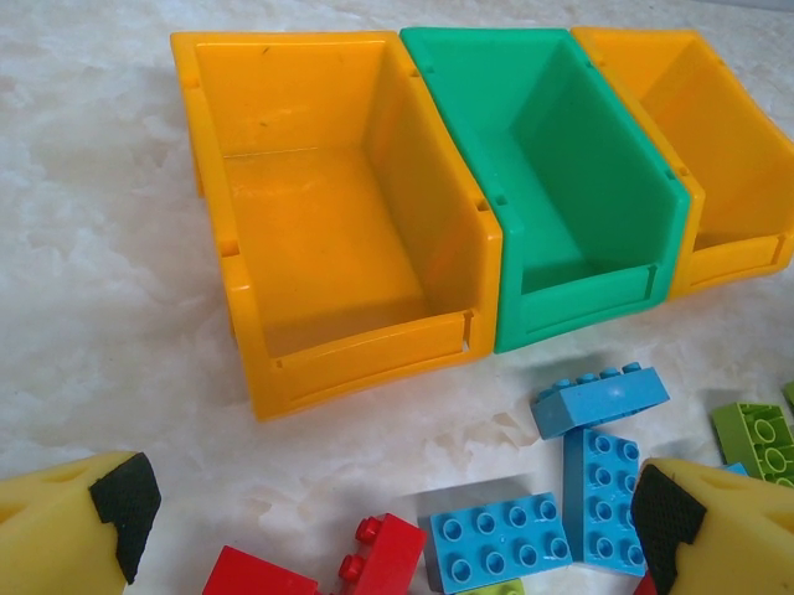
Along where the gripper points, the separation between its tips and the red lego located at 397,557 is 0.059 meters.
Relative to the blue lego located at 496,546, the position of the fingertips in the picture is higher.
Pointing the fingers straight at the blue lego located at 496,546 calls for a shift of 0.047 meters to the right and 0.120 meters down.
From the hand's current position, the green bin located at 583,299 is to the right.
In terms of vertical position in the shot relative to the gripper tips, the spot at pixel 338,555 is further down.
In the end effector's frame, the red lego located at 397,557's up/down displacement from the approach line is 0.104 meters down.
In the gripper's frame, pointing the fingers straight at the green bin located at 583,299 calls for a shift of 0.105 meters to the right and 0.044 meters down.
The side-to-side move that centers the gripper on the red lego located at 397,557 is 0.002 meters to the right.
